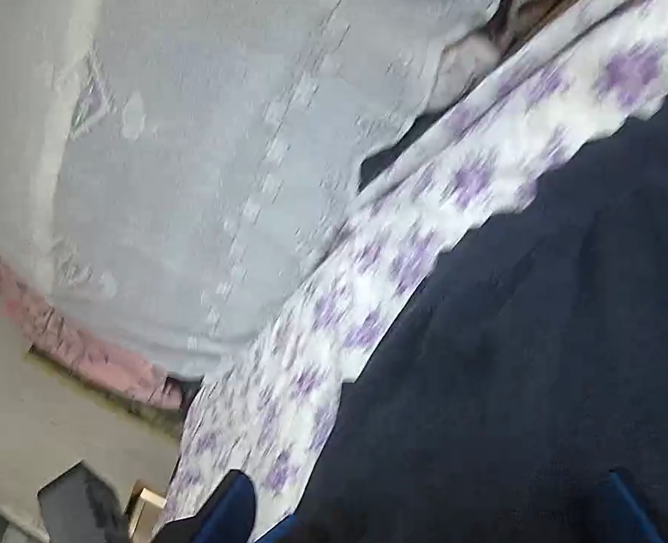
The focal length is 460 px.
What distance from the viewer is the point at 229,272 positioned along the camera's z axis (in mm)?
885

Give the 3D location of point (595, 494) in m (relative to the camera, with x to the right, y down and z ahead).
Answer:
(0.069, 0.059, 0.099)

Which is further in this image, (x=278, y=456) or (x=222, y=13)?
(x=222, y=13)

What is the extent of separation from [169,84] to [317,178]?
29.5cm

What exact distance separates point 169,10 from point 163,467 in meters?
1.735

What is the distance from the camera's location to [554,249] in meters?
0.183

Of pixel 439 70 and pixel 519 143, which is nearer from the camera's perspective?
pixel 519 143

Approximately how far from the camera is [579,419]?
0.409ft

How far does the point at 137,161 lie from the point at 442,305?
71.9 cm

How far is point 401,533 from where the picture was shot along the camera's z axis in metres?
0.171

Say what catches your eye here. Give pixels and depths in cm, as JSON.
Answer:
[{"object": "cloth", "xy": [651, 363], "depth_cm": 11.1}]

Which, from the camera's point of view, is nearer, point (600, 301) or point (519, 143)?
point (600, 301)

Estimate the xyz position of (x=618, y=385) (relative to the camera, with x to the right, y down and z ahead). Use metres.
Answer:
(0.087, 0.033, 0.119)

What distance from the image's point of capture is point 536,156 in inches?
11.22

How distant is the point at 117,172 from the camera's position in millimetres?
802

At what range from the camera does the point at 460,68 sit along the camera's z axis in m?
0.516

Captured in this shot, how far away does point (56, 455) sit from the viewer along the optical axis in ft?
5.016

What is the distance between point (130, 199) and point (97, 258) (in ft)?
0.721
